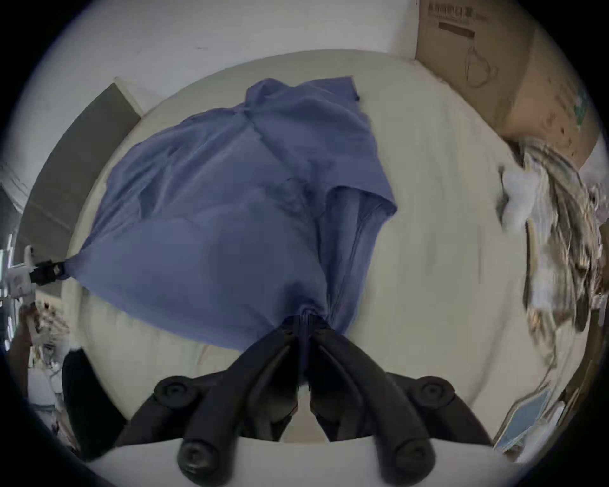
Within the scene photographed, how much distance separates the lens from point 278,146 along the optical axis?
18.2 cm

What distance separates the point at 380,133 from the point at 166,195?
28.1cm

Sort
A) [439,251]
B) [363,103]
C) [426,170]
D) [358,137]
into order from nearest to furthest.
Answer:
[439,251] < [426,170] < [358,137] < [363,103]

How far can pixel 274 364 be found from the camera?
0.207ft

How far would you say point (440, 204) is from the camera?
0.435 feet

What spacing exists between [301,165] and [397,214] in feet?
0.340

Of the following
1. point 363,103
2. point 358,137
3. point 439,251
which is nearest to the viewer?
point 439,251

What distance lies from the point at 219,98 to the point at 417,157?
0.428 metres

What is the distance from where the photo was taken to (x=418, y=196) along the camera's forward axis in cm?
14.1

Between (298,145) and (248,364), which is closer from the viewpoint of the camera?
(248,364)

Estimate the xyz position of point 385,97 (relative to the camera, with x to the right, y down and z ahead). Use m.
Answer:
(0.129, -0.233, 0.205)

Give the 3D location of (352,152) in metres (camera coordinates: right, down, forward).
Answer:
(0.050, -0.094, 0.168)

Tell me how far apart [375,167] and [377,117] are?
0.098 meters

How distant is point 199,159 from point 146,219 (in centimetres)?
11.4

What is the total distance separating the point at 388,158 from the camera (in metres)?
0.159

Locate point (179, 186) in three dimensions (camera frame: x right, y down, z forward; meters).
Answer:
(-0.163, -0.075, 0.191)

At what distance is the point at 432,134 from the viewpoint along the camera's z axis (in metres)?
0.164

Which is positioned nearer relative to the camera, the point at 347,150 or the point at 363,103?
the point at 347,150

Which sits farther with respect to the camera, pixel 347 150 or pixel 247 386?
pixel 347 150

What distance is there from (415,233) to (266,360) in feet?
0.475

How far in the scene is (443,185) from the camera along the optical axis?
0.451 ft

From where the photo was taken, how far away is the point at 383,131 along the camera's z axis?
173 mm

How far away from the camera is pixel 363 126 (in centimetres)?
17.0
